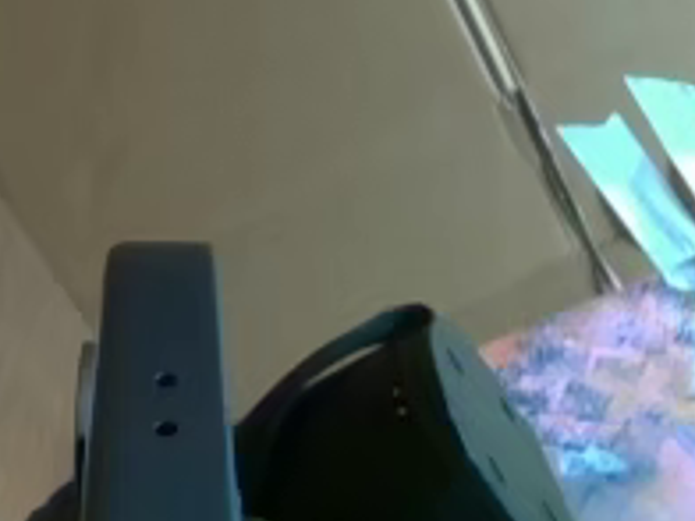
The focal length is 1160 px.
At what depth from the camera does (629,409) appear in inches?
45.69

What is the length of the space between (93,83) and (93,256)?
0.168m

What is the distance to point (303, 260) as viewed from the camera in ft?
3.449

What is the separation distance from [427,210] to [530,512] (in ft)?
2.614

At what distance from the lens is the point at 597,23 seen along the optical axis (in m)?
0.977

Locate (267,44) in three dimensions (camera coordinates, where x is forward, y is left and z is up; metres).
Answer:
(0.955, 0.068, 0.181)

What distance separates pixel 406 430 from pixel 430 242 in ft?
2.691

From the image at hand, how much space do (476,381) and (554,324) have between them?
85.7 centimetres

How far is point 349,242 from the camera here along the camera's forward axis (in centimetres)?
104.8

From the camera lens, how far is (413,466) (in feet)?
0.779

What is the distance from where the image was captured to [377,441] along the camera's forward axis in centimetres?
24.2

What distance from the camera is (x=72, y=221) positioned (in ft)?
3.325

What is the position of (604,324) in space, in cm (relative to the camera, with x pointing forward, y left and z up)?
(111.4, -23.0, -5.6)

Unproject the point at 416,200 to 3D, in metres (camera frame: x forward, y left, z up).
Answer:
(1.036, -0.057, 0.054)

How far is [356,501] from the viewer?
0.241m

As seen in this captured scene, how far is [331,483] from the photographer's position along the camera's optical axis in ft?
0.799
